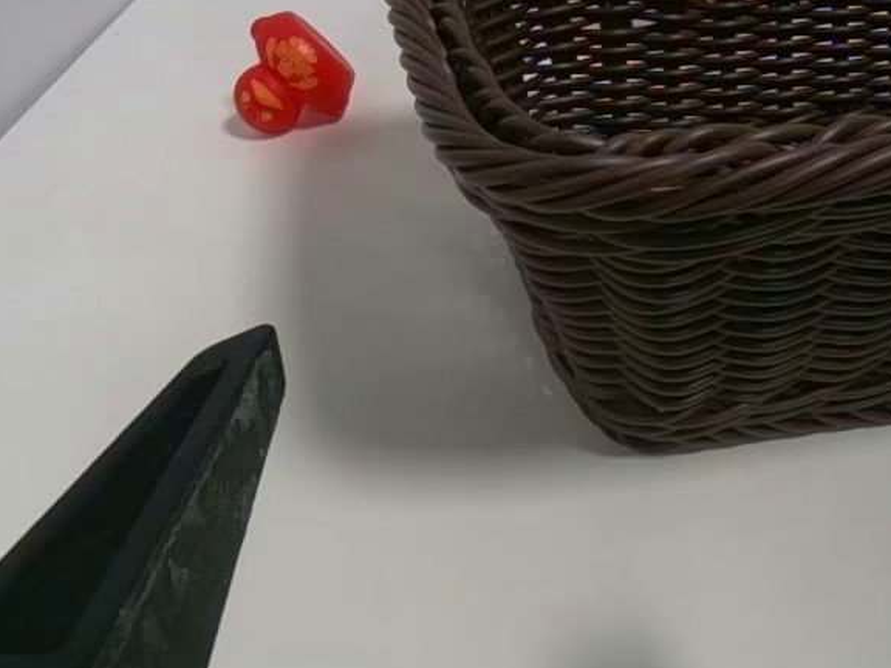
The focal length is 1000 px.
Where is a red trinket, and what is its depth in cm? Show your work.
Position in the image: (291, 73)
Endpoints: (280, 135), (310, 26)
Apparent span = sqrt((310 - 280)^2 + (135 - 26)^2) = 113 px
True span: about 5.2 cm
Depth = focal length * true span / apparent span = 1000 * 5.2 / 113 = 46.0 cm
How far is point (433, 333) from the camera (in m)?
0.351
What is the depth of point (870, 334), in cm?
25.9
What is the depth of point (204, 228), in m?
0.409
